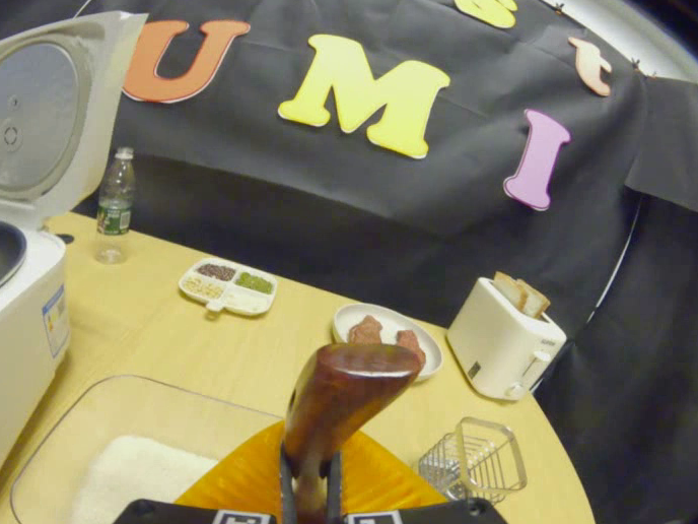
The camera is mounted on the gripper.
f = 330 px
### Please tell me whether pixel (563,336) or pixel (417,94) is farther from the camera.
Of pixel (563,336) and pixel (417,94), the one sitting further away is pixel (417,94).

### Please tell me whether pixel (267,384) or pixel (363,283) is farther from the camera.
Of pixel (267,384) and pixel (363,283), the one sitting further away is pixel (363,283).

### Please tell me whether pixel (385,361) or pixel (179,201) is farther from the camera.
Of pixel (385,361) and pixel (179,201), the one sitting further away is pixel (179,201).

